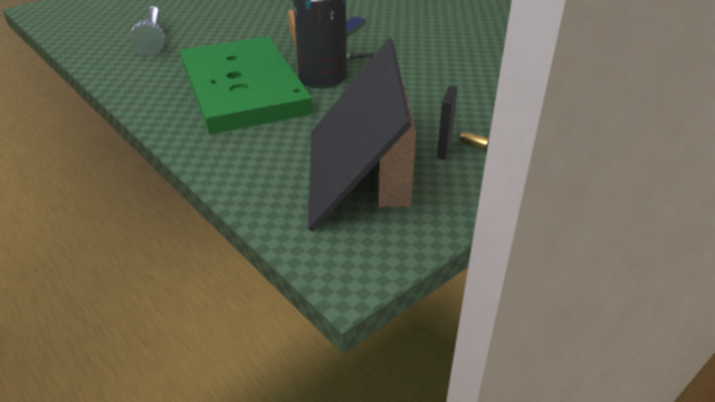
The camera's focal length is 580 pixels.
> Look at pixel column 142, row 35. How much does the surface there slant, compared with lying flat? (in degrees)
around 90°
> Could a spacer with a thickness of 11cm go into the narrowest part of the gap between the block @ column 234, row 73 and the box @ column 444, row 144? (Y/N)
Y
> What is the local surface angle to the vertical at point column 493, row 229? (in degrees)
around 0°
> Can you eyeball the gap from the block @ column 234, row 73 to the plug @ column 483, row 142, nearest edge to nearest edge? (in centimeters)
around 18cm
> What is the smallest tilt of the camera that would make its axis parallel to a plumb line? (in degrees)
around 52°
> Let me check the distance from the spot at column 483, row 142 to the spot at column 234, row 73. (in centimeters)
around 34cm
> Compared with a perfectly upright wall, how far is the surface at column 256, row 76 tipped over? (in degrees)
around 90°
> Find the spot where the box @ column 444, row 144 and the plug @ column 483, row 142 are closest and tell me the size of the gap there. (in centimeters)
around 1cm
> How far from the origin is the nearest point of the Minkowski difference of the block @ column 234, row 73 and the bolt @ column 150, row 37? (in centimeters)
around 5cm
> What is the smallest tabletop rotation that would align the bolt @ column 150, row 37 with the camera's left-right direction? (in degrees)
around 80°
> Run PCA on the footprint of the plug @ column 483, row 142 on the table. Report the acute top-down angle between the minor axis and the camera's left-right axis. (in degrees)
around 57°
